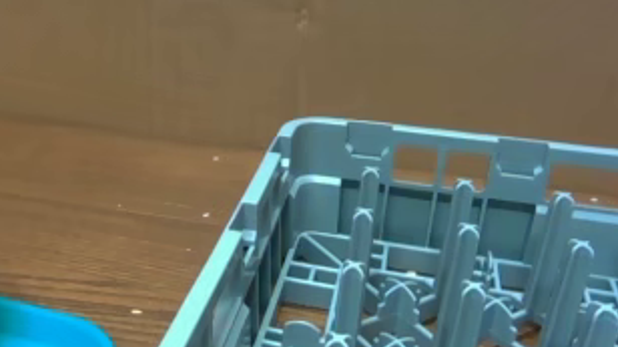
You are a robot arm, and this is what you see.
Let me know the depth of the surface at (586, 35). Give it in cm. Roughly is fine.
I'd estimate 55 centimetres.
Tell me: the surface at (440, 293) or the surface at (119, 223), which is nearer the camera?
The surface at (440, 293).
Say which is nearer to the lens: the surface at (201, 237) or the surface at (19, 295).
The surface at (19, 295), it seems.
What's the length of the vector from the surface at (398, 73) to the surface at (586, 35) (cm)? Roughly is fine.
I get 15 centimetres.
